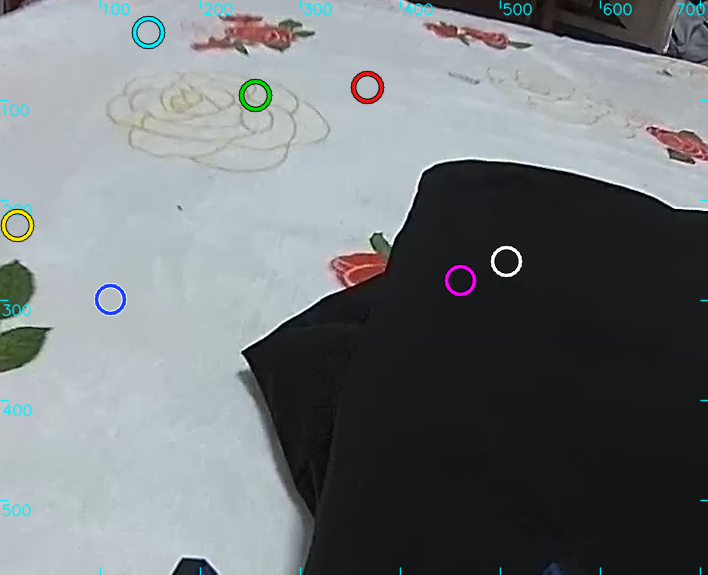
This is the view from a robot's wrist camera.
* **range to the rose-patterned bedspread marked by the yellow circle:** 35 cm
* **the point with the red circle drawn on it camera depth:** 62 cm
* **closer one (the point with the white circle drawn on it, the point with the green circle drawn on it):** The point with the white circle drawn on it
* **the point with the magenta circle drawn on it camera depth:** 26 cm
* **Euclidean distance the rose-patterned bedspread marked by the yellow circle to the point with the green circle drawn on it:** 27 cm
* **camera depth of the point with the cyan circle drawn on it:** 66 cm
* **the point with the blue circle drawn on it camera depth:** 32 cm
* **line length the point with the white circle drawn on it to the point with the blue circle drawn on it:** 19 cm
